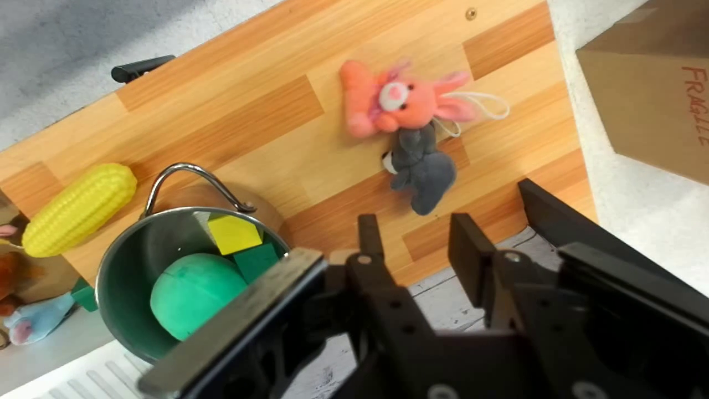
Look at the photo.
How much farther away does the point at [313, 143] sit than the point at [493, 262]?

about 178 mm

Tell me how far into the scene the point at [294, 245] sits, measured from the camera.

about 334 mm

Tell me the distance from the camera to the point at [391, 165].

about 304 mm

How far does the point at [306, 173] lie from the point of view of this shot?

about 313 mm

Compared with the point at [498, 124], is the point at [667, 45] farther from the camera? (yes/no)

yes

